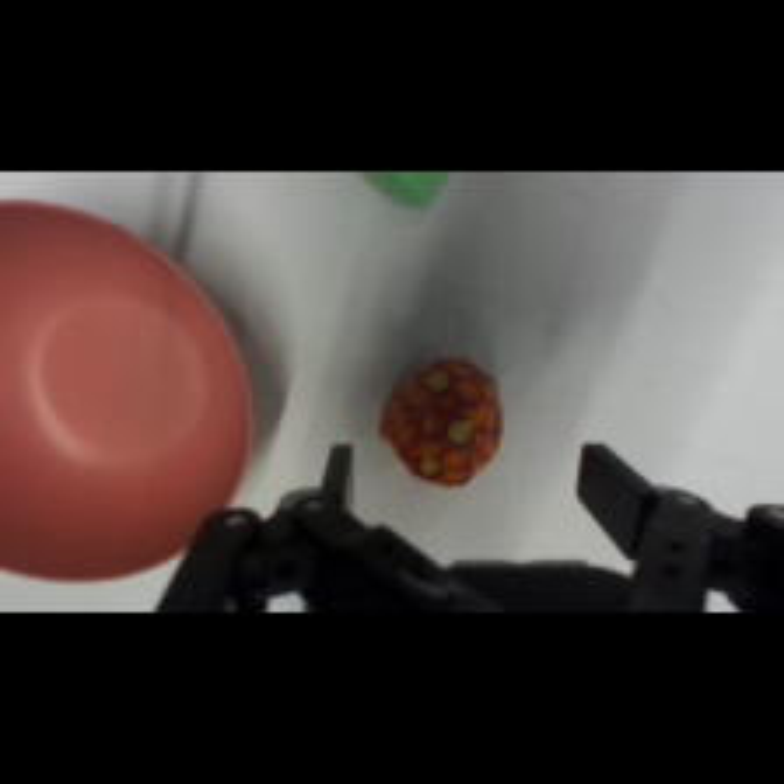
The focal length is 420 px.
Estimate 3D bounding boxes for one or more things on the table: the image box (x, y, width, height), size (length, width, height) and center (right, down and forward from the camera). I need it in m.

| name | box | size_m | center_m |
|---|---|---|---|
| orange patterned ball | [382, 360, 122, 126] | [0.059, 0.054, 0.056] | [0.027, 0.012, 0.230] |

